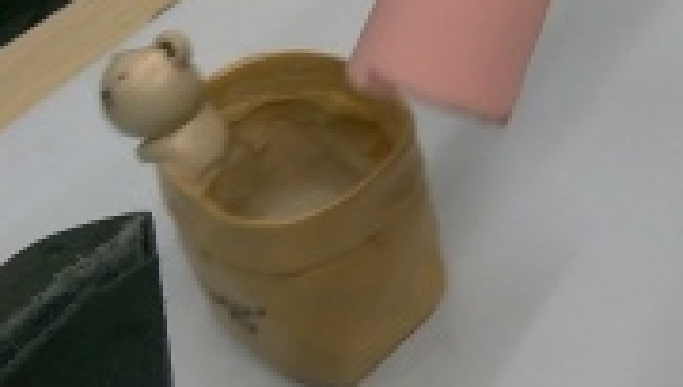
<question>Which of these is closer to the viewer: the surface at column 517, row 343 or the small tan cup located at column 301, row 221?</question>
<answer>the small tan cup located at column 301, row 221</answer>
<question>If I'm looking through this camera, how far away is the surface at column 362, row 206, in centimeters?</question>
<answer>approximately 21.7 centimeters</answer>
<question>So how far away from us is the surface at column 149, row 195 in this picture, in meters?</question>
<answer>approximately 0.352 meters</answer>
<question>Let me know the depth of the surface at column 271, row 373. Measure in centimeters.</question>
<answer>approximately 27.4 centimeters</answer>
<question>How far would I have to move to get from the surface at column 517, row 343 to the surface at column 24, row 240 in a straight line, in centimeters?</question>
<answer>approximately 19.9 centimeters</answer>
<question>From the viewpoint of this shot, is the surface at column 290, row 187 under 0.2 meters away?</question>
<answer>no</answer>
